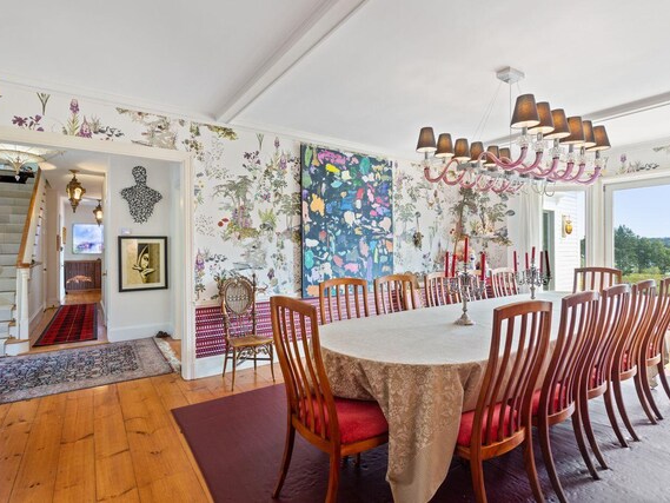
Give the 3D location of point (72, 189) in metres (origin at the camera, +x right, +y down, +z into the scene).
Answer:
(-4.29, -1.02, 6.08)

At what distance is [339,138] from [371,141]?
409mm

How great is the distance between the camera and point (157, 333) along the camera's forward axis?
5.19m

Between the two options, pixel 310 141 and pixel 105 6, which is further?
pixel 310 141

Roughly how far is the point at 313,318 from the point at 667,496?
197 cm

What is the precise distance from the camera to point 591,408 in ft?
9.43

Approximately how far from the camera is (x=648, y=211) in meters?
4.66

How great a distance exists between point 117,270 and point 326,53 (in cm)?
415

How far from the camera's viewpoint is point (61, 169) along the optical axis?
596cm

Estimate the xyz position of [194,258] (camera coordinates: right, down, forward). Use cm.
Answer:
(-132, 7, 352)

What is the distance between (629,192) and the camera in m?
4.79

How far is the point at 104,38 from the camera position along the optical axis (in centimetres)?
221

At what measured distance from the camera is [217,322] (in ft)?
12.1

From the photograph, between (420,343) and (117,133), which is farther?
(117,133)

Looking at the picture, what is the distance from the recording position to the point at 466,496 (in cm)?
185

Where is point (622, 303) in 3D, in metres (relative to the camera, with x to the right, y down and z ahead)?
(1.56, 0.28, 2.06)

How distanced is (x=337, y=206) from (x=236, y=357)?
1982mm

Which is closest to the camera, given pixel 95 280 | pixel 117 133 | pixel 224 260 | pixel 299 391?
pixel 299 391

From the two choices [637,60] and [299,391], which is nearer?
[299,391]

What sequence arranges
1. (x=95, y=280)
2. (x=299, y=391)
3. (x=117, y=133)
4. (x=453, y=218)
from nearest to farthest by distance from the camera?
(x=299, y=391) < (x=117, y=133) < (x=453, y=218) < (x=95, y=280)

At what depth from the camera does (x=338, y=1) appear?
1810 millimetres

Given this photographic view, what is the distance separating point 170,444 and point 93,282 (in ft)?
33.0

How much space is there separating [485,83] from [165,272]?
4646mm
